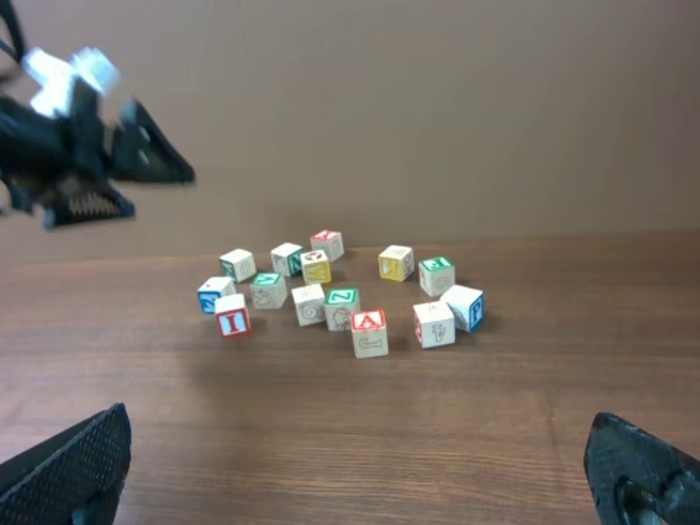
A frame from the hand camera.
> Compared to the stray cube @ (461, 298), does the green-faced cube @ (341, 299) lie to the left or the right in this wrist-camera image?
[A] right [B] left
B
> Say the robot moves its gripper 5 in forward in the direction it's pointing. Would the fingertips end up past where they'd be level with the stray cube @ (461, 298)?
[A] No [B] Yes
A
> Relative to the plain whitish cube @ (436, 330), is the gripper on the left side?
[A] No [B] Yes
B
